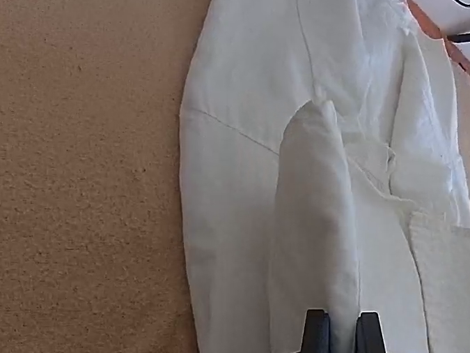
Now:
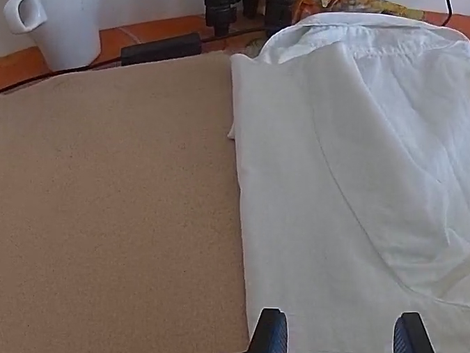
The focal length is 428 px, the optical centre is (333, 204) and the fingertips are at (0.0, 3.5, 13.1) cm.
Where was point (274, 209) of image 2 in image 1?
[245, 11]
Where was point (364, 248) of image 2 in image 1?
[305, 71]
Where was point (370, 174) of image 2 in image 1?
[330, 32]
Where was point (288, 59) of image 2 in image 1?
out of view
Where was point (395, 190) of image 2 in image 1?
[344, 52]
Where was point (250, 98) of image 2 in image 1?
out of view
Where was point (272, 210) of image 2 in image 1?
[243, 10]
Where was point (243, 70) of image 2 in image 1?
out of view
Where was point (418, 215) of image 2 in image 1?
[351, 78]
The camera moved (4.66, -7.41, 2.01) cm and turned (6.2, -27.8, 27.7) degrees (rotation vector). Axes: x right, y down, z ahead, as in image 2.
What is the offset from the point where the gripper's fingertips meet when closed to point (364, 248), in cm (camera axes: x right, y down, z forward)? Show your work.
Same point in image 1: (305, 71)
Lens distortion: small
Corrected for the turn = (305, 71) rotated by (-6.2, 27.8, -27.7) degrees = (461, 92)
Shift in y = 92 − 248 = -156 px
Pixels from centre = 92 − 204 = -112 px
Depth = (focal length × move down − pixels from centre × move ahead) / shift = (428 × (-7.41) − (-112) × 2.01) / (-156) = (-3171.48 − (-225.12)) / (-156) = -2946.36 / (-156) = 18.9 cm
Right of the camera = (x − centre x) × depth / focal length = (364 − 333) × 18.9 / 428 = 1.4 cm
Down from the camera = (y − centre y) × depth / focal length = (248 − 204) × 18.9 / 428 = 1.9 cm
Offset = (right, down, depth) − fingertips = (1.4, 1.9, 18.9) − (0.0, 3.5, 13.1) = (1.4, -1.6, 5.8) cm
Between the fingers? no
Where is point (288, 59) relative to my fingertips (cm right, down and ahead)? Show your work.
Same point in image 1: out of view, so can't triangulate
Estimated depth ≈ 28.6 cm
Right of the camera ≈ -3.1 cm
Down from the camera ≈ -10.1 cm
Offset = (right, down, depth) − fingertips = (-3.1, -10.1, 28.6) − (0.0, 3.5, 13.1) = (-3.1, -13.6, 15.5) cm
Between the fingers? no
